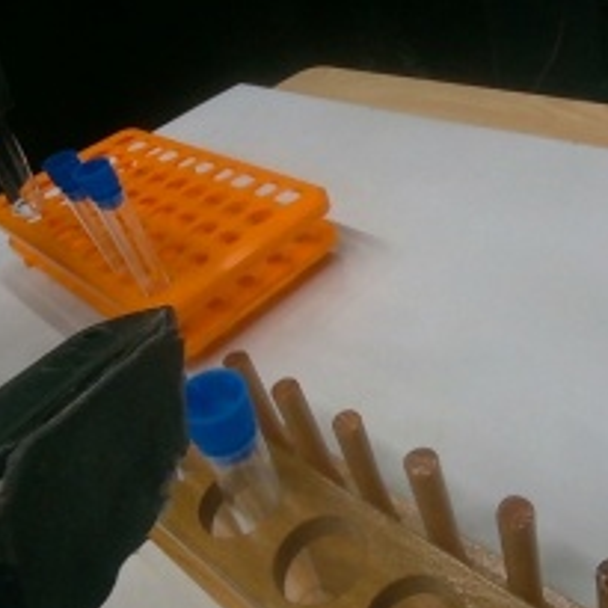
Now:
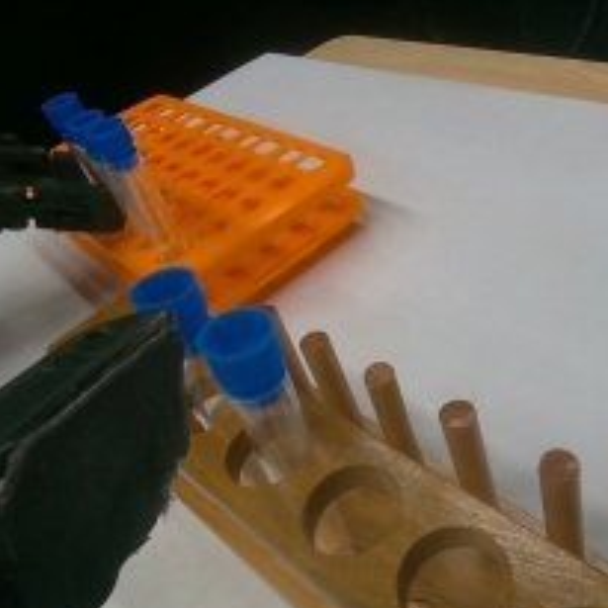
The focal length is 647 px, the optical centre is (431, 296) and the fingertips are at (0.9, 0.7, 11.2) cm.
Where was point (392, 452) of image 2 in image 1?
[359, 502]
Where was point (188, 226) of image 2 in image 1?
[169, 260]
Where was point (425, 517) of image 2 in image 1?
[389, 566]
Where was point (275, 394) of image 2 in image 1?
[245, 452]
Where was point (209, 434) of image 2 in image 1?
[183, 485]
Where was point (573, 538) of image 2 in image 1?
[530, 582]
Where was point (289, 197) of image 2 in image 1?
[266, 230]
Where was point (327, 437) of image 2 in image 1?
[297, 487]
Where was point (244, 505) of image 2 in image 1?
[217, 555]
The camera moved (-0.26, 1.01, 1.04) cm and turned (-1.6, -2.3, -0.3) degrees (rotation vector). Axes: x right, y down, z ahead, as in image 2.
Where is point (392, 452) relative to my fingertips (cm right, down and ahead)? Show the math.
Same point in image 1: (359, 502)
Lens distortion: small
Corrected for the turn = (359, 502) rotated by (1.6, 2.3, 0.3) degrees = (385, 481)
Parallax in y = 481 - 452 = 29 px
Pixels from centre = 481 - 296 = 185 px
Depth = (focal length · move down - pixels from centre · move ahead) / parallax = (647 · 1.01 - 185 · 1.04) / 29 = (653.47 - 192.4) / 29 = 461.07 / 29 = 15.9 cm
Right of the camera = (x - centre x) · depth / focal length = (392 - 431) · 15.9 / 647 = -1.0 cm
Down from the camera = (y - centre y) · depth / focal length = (452 - 296) · 15.9 / 647 = 3.8 cm
Offset = (right, down, depth) - fingertips = (-1.0, 3.8, 15.9) - (0.9, 0.7, 11.2) = (-1.9, 3.1, 4.7) cm
Is that point where the fingertips would close? no
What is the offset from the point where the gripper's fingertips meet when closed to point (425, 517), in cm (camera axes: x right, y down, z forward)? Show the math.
Same point in image 1: (389, 566)
Lens distortion: small
Corrected for the turn = (389, 566) rotated by (1.6, 2.3, 0.3) degrees = (414, 544)
Parallax in y = 544 - 517 = 27 px
Pixels from centre = 544 - 296 = 248 px
Depth = (focal length · move down - pixels from centre · move ahead) / parallax = (647 · 1.01 - 248 · 1.04) / 27 = (653.47 - 257.92) / 27 = 395.55 / 27 = 14.7 cm
Right of the camera = (x - centre x) · depth / focal length = (425 - 431) · 14.7 / 647 = -0.1 cm
Down from the camera = (y - centre y) · depth / focal length = (517 - 296) · 14.7 / 647 = 5.0 cm
Offset = (right, down, depth) - fingertips = (-0.1, 5.0, 14.7) - (0.9, 0.7, 11.2) = (-1.0, 4.3, 3.5) cm
Is that point where the fingertips would close? no
